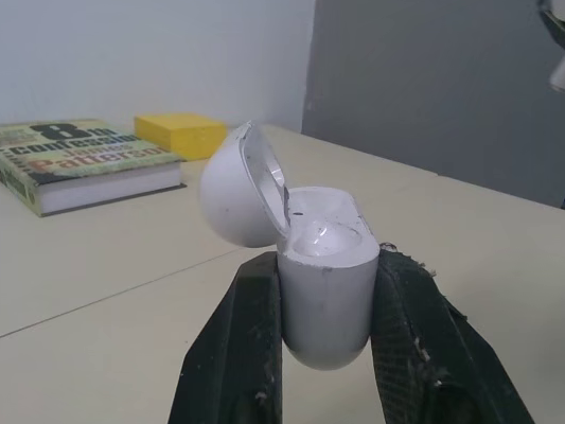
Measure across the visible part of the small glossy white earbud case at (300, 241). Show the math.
Real size ≈ 5.1 cm
Opposite edges: (232, 133), (365, 343)
Apparent size = √((365 - 232)² + (343 - 133)²) = 249 px
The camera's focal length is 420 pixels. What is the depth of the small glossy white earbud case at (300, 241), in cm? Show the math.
Depth = focal length · real size / apparent size = 420 · 5.1 / 249 = 8.6 cm
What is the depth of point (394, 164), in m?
0.704
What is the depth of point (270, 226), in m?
0.078
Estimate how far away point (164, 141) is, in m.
0.563
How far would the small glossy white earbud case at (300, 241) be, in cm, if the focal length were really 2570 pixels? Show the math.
Depth = focal length · real size / apparent size = 2570 · 5.1 / 249 = 52.6 cm
